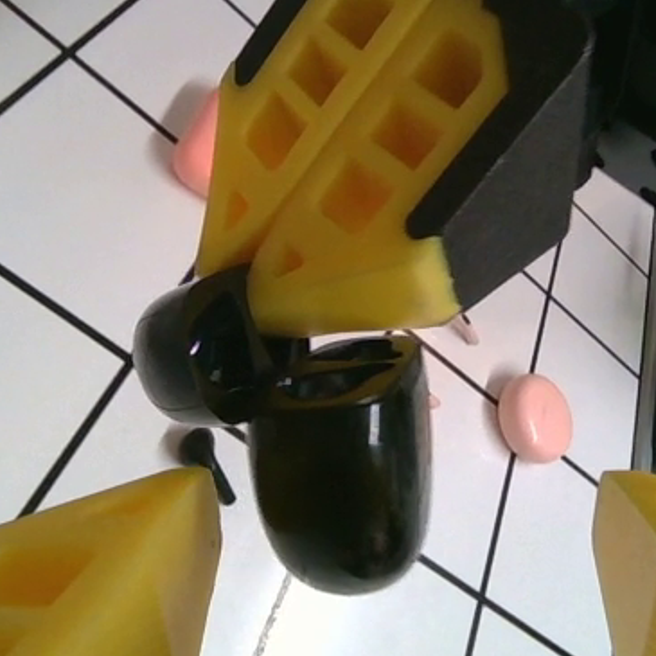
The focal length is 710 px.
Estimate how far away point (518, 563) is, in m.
0.364
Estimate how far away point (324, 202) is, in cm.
11.2
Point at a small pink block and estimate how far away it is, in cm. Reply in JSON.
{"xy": [534, 416], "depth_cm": 38.9}
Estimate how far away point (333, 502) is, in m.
0.093
